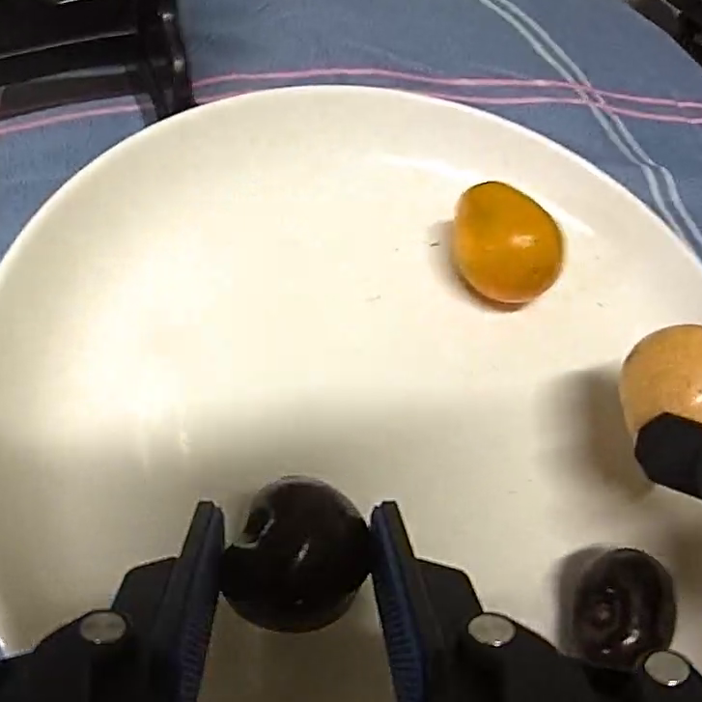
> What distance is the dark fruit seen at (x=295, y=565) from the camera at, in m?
0.108
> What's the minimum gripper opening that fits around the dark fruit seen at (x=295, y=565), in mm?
26
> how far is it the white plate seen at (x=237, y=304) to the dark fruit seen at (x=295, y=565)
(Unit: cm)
9.5
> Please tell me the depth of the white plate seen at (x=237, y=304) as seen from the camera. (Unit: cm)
18.2
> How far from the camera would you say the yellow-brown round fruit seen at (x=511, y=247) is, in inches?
7.0
